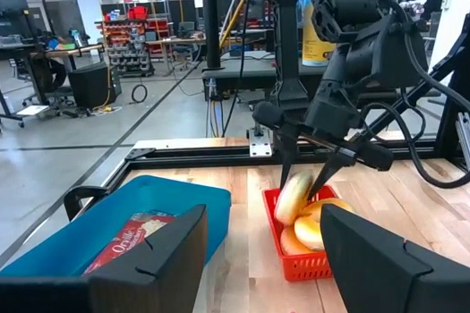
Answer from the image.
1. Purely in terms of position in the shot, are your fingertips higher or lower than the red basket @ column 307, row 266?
higher
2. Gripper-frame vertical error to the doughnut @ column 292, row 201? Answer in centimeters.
down: 13.4 cm
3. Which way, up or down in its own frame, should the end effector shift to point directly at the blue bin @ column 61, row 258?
down
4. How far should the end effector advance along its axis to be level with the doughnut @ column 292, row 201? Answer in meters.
0.269 m
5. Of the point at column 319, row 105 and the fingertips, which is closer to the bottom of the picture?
the fingertips
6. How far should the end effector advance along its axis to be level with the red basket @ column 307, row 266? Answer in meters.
0.195 m
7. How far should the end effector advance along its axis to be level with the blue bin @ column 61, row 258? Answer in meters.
0.220 m
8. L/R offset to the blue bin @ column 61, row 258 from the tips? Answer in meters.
left: 0.249 m
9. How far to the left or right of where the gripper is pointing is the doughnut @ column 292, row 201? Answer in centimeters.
right: 6.2 cm
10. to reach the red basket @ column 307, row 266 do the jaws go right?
yes
